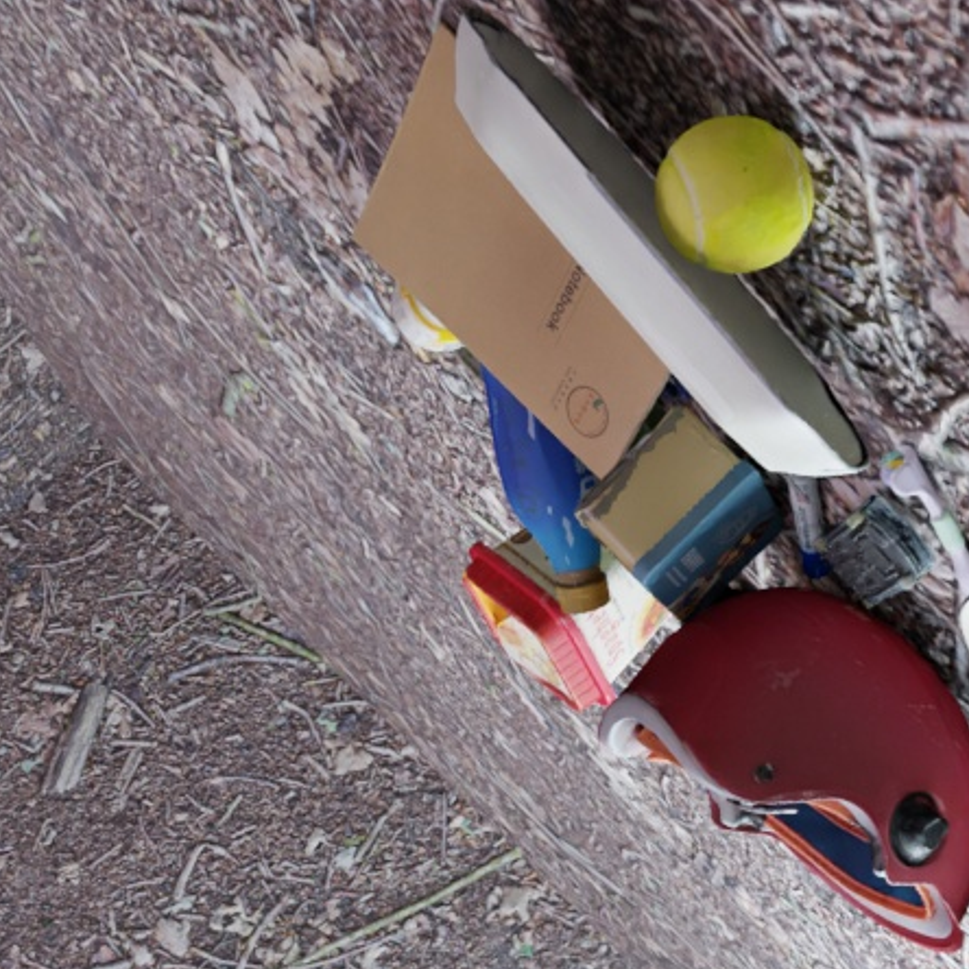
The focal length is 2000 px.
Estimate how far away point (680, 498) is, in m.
1.054
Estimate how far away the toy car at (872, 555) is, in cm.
102.5
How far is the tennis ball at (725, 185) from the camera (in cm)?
82.8
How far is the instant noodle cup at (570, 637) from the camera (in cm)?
134.1
